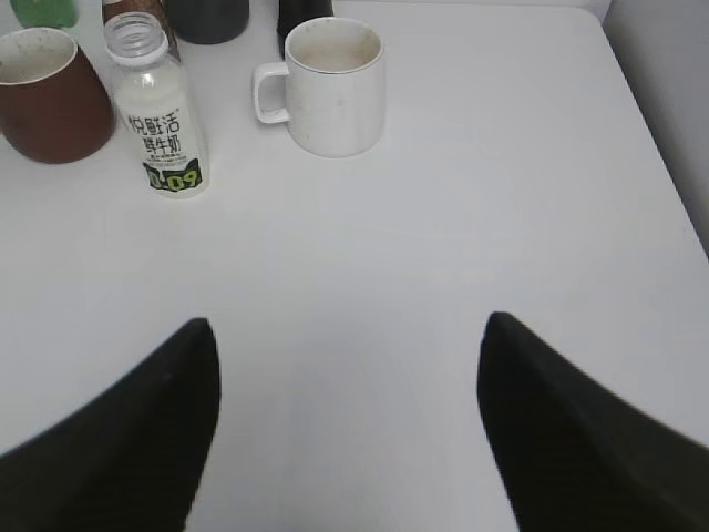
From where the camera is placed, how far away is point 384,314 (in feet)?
1.282

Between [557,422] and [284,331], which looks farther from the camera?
[284,331]

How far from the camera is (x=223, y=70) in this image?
553 millimetres

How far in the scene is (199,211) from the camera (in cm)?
44.4

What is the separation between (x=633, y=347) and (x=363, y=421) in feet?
0.638

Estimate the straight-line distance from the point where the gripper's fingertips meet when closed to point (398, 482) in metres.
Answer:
0.235

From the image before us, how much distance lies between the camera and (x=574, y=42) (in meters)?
0.589

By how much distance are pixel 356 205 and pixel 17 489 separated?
15.54 inches

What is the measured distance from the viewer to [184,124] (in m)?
0.397

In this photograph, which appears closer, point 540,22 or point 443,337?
point 443,337

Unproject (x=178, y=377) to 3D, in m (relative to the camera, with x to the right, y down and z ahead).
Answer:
(-0.031, 0.023, 0.095)

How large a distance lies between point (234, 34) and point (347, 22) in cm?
17.2

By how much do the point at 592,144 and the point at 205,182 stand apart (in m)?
0.345

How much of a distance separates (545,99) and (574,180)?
10.6 cm

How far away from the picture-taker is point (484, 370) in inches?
4.55

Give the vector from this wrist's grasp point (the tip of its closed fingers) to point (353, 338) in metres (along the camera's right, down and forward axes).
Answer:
(-0.001, 0.039, 0.258)

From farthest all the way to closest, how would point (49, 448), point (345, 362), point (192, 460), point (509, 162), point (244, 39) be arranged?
point (244, 39), point (509, 162), point (345, 362), point (192, 460), point (49, 448)

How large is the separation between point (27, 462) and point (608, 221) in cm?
45.3

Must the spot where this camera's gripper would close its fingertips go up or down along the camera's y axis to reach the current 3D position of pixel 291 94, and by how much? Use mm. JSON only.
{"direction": "up", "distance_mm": 151}

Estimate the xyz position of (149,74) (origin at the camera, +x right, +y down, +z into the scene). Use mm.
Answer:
(-139, -115, 366)

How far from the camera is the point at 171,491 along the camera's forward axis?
0.093m

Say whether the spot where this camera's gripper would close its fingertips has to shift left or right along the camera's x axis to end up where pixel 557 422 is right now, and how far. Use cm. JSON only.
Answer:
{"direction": "right", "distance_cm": 3.1}

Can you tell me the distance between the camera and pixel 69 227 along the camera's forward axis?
43.2cm

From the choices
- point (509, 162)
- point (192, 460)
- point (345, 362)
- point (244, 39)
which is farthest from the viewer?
point (244, 39)

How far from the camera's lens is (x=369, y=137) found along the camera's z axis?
1.571 feet

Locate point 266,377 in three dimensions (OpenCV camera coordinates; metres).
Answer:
(-0.060, 0.087, 0.362)

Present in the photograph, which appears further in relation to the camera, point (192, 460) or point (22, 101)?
point (22, 101)
